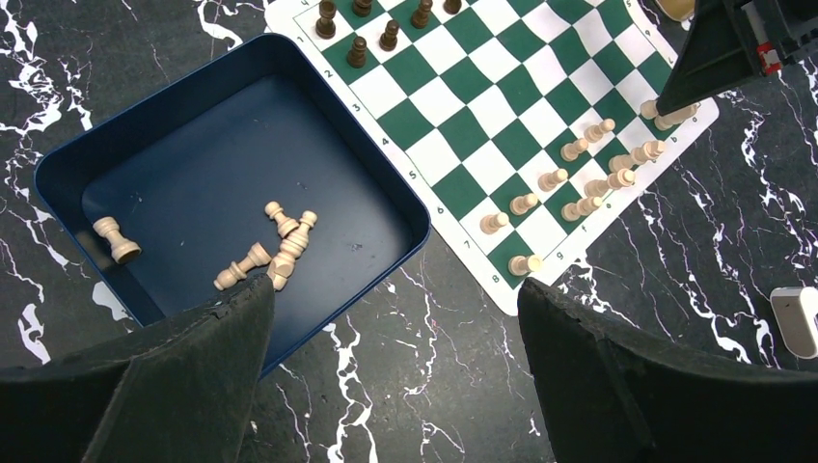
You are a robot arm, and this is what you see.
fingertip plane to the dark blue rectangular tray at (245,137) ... 18.3 cm
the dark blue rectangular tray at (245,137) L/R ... left
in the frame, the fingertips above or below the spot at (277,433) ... above
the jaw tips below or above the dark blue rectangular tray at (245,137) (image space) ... below
